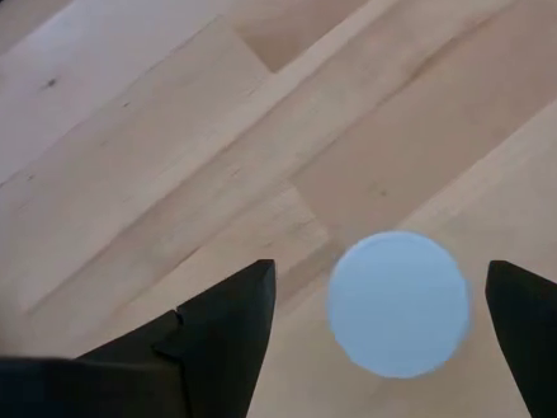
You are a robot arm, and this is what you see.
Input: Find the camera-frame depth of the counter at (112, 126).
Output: roughly 8.3 inches
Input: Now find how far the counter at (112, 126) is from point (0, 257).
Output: roughly 3.1 inches
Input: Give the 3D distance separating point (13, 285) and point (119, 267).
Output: roughly 2.0 inches
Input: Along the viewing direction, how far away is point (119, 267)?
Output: roughly 7.6 inches
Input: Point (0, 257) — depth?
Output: roughly 8.1 inches
